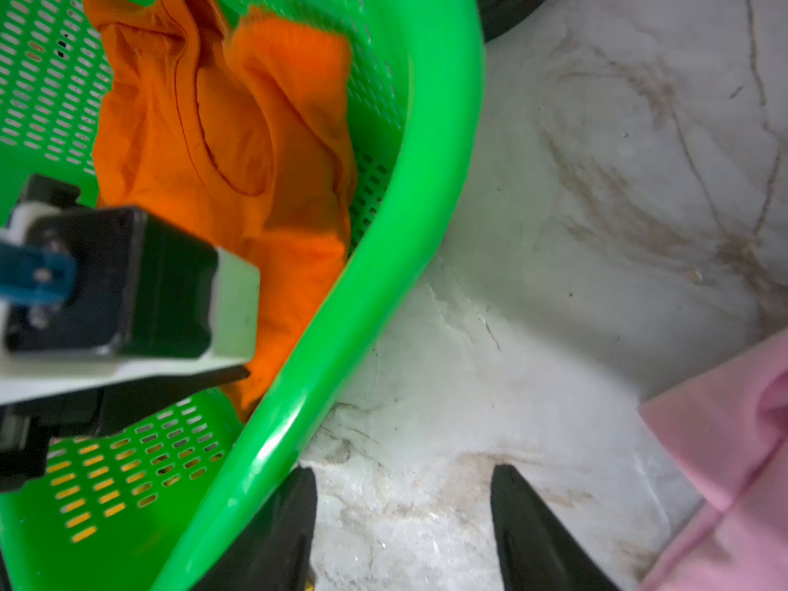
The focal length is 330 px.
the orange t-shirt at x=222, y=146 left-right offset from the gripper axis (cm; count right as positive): -10
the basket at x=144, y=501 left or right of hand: left
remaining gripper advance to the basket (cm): 4
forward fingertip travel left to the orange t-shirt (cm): 12
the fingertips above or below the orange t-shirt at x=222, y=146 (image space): below
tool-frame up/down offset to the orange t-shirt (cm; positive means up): +7
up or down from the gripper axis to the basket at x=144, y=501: down
